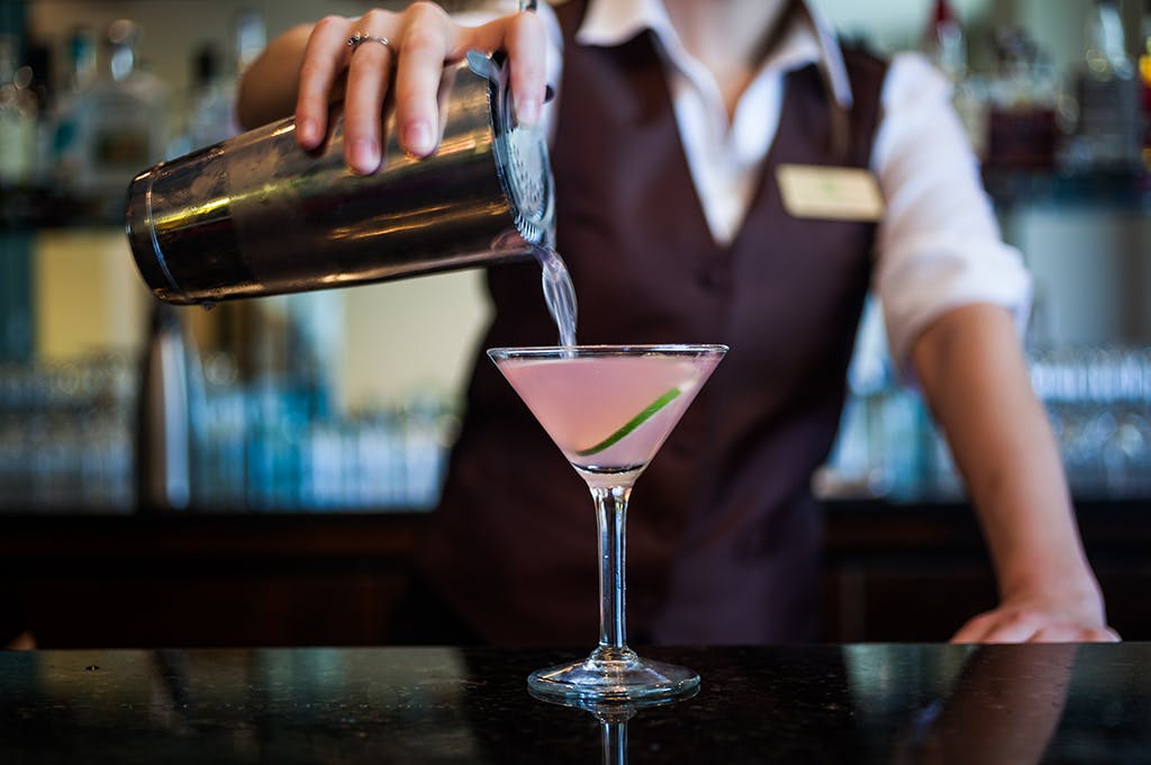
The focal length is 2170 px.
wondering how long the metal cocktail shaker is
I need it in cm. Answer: 18.5 centimeters.
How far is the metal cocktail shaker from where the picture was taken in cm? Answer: 93.6 centimeters.
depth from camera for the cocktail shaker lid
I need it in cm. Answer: 96.3 centimeters.
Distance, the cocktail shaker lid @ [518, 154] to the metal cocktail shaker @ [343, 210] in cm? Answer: 8.4 centimeters.
